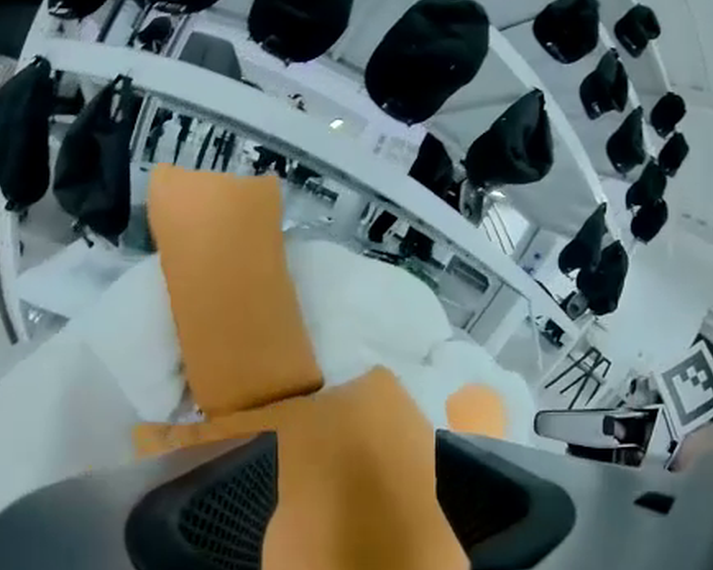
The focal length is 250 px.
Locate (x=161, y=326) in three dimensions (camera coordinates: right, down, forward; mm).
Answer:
(-252, 48, 271)

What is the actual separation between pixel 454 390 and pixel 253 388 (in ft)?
1.27

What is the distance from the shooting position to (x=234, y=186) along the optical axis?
0.30m

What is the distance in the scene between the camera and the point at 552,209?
38.94 inches

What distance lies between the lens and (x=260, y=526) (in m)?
0.06

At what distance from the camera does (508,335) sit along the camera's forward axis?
59.64 inches

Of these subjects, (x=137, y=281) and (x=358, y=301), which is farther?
(x=358, y=301)

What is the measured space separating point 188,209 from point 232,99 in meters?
0.20

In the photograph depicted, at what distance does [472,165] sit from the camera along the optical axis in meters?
0.46

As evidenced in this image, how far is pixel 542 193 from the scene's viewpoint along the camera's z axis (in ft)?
3.00

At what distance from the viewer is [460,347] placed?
0.51 m

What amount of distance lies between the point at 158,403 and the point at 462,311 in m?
1.59

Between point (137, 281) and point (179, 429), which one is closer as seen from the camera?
point (179, 429)

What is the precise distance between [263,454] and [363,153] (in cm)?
44.2

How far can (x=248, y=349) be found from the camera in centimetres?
28.2

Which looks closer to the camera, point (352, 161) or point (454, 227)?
point (352, 161)

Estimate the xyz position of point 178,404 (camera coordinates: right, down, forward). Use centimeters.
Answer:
(-22.0, 14.3, 24.5)
